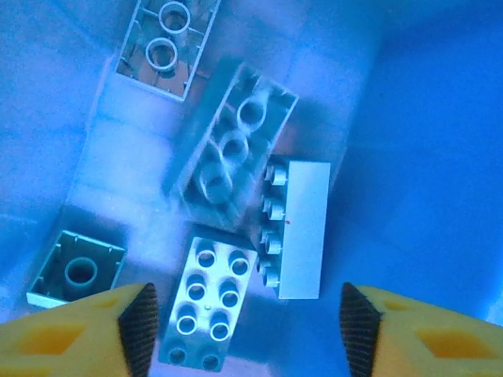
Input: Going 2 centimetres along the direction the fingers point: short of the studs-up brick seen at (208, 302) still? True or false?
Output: True
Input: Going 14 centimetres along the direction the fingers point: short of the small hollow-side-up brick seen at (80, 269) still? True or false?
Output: False
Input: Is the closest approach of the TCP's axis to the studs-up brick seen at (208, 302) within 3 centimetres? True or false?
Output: False
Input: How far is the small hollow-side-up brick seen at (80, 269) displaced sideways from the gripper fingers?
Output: Left 3.0 inches
